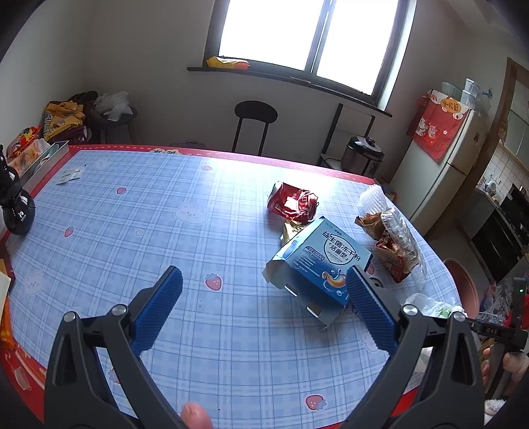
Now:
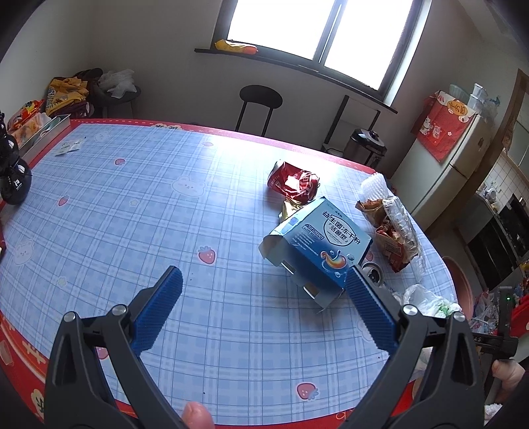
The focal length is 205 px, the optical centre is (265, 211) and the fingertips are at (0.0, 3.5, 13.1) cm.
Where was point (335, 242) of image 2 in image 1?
[335, 261]
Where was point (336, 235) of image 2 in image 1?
[336, 254]
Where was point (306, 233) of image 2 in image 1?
[307, 255]
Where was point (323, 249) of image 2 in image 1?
[324, 269]
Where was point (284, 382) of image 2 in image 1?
[293, 395]
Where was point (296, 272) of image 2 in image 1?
[299, 294]
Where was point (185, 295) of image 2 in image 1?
[196, 321]
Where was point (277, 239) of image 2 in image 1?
[279, 264]
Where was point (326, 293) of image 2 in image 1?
[329, 311]
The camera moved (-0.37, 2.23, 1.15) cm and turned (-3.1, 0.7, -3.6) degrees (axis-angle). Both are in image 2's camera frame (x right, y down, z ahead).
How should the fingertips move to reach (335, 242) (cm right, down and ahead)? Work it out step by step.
Same point in image 1: (335, 261)
Lens distortion: too large to triangulate
Estimated depth ≈ 29.7 cm
Right of the camera ≈ 10.7 cm
Down from the camera ≈ 4.6 cm
Offset = (right, down, depth) − fingertips = (10.7, 4.6, 29.7) − (0.0, 3.5, 13.1) = (10.7, 1.1, 16.6) cm
If I closed now, would that point be between the fingertips? no
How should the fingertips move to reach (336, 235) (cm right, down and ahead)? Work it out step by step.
Same point in image 1: (336, 254)
Lens distortion: too large to triangulate
Estimated depth ≈ 30.7 cm
Right of the camera ≈ 11.2 cm
Down from the camera ≈ 3.7 cm
Offset = (right, down, depth) − fingertips = (11.2, 3.7, 30.7) − (0.0, 3.5, 13.1) = (11.2, 0.2, 17.6) cm
If I closed now, would that point be between the fingertips? no
